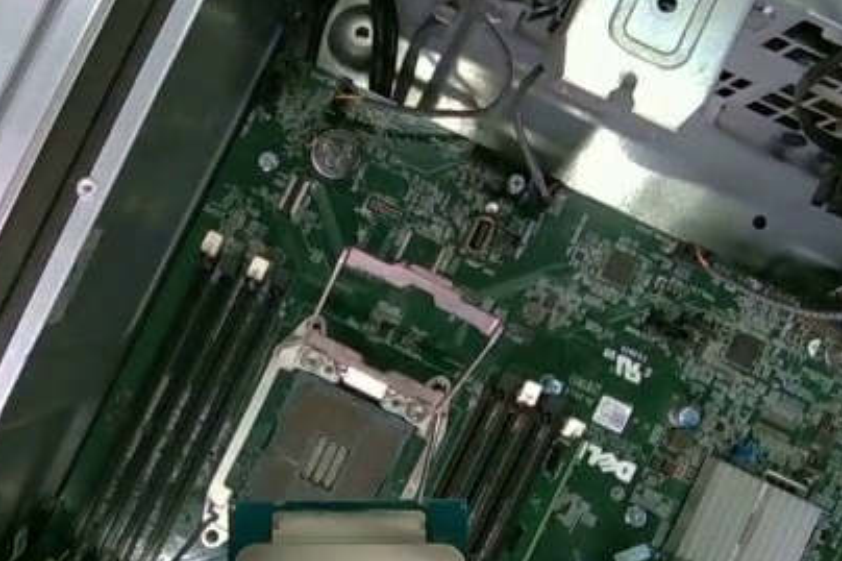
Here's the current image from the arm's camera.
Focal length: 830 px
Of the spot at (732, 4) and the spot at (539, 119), the spot at (539, 119) is lower.
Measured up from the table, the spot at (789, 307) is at 1.5 cm.
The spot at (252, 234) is 1.7 cm above the table.
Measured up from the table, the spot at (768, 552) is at 2.4 cm.
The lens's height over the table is 35.1 cm.
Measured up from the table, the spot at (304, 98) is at 1.7 cm.
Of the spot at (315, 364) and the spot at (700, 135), the spot at (700, 135) is lower.
